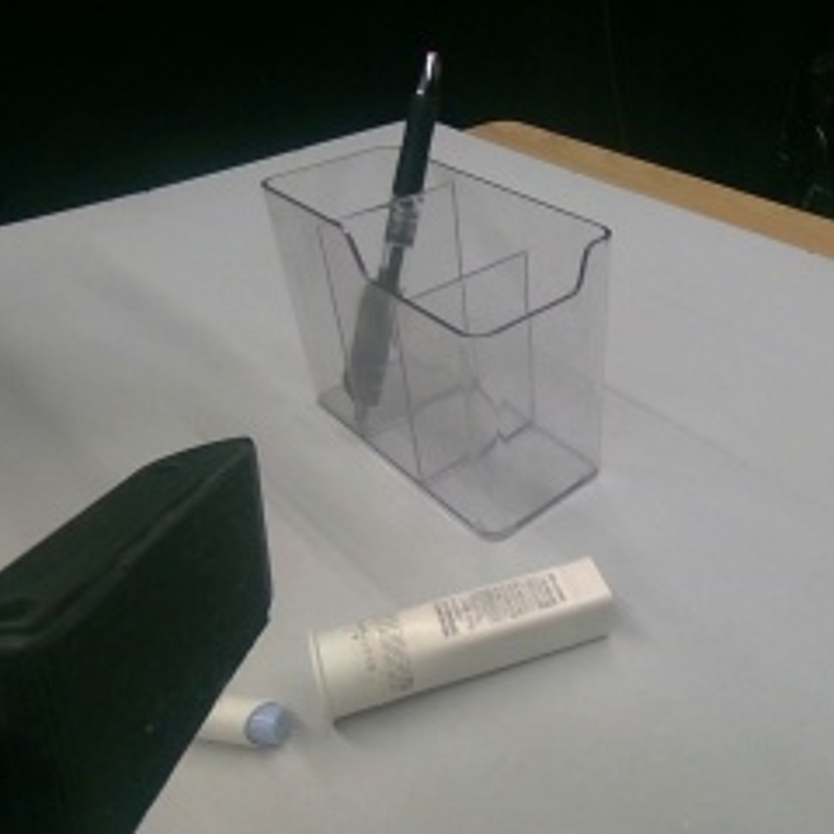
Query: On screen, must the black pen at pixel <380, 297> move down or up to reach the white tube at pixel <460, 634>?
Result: down
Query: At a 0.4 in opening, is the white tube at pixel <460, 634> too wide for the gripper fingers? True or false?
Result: True.
